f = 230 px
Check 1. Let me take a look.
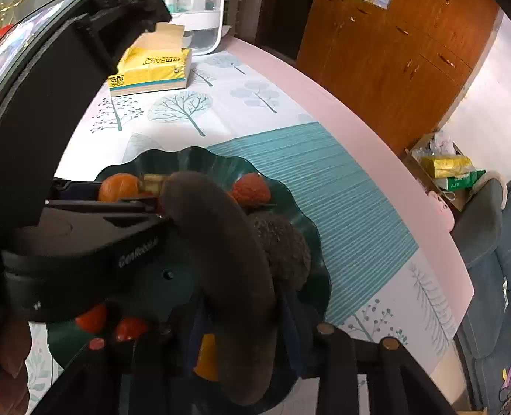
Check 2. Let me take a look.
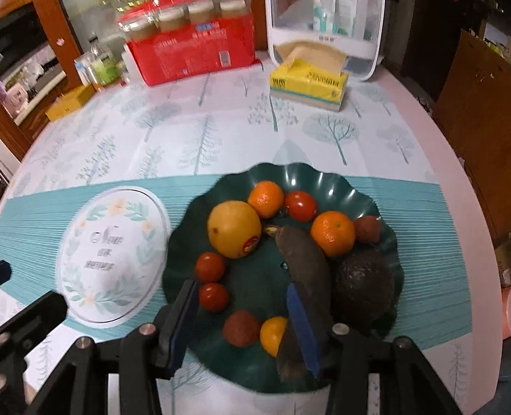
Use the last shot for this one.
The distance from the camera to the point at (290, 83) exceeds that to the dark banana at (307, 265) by 17.5 centimeters.
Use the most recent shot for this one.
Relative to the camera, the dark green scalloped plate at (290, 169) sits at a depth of 26.0 centimeters.
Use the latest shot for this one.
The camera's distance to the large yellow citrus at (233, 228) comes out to 19.6 centimeters.
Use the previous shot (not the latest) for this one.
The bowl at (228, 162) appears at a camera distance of 20.8 centimeters.
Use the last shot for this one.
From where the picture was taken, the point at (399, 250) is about 22.5 centimeters away.
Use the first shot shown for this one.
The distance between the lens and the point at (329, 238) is 21.0 centimeters.
